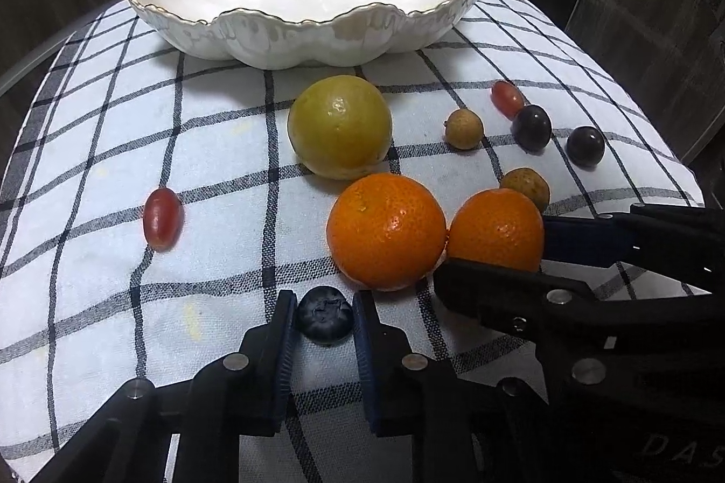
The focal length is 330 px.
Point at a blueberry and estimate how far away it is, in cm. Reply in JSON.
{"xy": [325, 314], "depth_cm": 11.6}
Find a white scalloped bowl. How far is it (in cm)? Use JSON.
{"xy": [273, 38], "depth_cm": 14.8}
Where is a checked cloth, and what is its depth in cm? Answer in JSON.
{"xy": [85, 140], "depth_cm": 18.0}
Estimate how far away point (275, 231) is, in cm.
14.9
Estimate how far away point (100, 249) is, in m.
0.139
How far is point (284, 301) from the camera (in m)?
0.112
